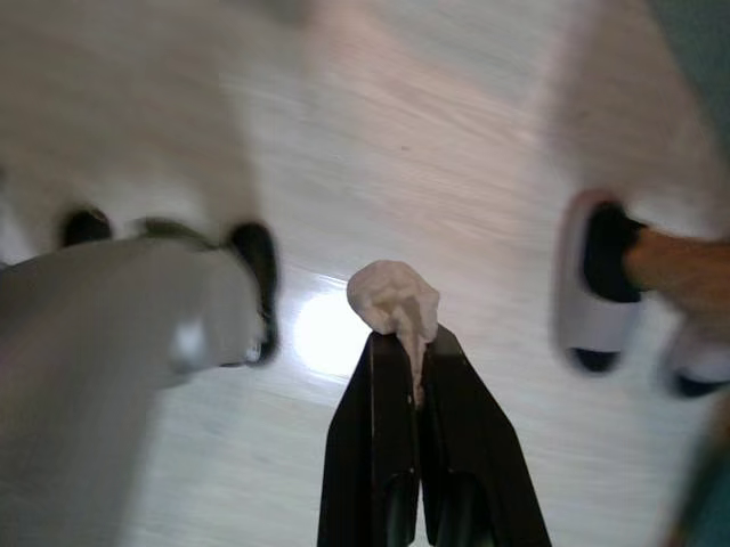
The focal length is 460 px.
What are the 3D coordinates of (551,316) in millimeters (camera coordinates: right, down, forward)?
(272, 71, 674)

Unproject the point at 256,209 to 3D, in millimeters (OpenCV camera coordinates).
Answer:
(-139, -74, 591)

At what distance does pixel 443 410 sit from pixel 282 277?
21.89 inches

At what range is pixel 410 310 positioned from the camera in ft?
0.298

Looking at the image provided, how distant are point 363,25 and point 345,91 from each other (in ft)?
0.278

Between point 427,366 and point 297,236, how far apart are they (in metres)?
0.538

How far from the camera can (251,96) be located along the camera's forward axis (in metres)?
0.569

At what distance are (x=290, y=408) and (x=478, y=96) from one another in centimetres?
49.6

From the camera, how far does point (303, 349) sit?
64.1cm

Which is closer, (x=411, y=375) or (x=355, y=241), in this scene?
(x=411, y=375)

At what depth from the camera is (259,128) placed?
57.5cm

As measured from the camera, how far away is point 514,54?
60.4cm

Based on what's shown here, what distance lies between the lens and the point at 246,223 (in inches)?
23.34

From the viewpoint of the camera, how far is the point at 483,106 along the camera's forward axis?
60.3 cm

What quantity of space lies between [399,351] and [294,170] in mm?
532

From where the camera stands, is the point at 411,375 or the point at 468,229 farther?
the point at 468,229

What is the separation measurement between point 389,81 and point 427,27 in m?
0.082

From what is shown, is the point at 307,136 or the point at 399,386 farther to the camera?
the point at 307,136

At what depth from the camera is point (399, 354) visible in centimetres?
8.5

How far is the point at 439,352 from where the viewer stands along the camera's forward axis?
8.5cm

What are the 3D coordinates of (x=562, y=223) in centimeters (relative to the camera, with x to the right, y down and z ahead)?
(27.6, -6.1, 64.6)
